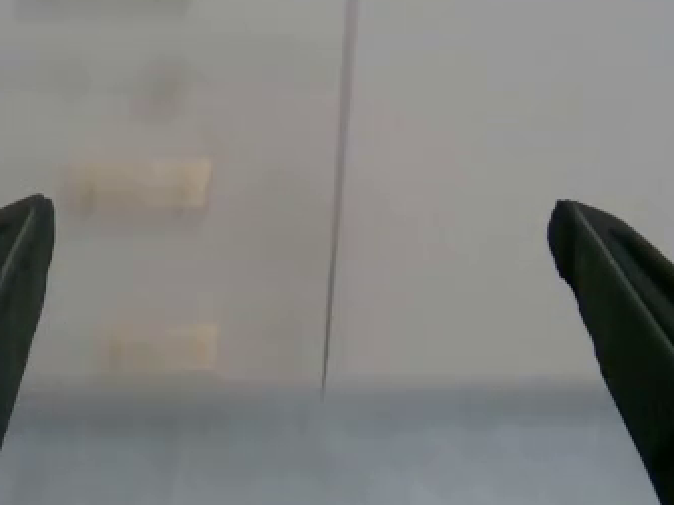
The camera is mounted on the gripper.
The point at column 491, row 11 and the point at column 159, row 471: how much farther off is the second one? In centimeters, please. About 24.3 cm
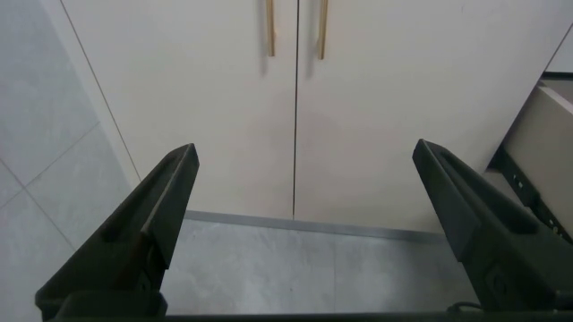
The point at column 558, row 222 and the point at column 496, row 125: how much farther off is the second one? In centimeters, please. About 9.0 cm
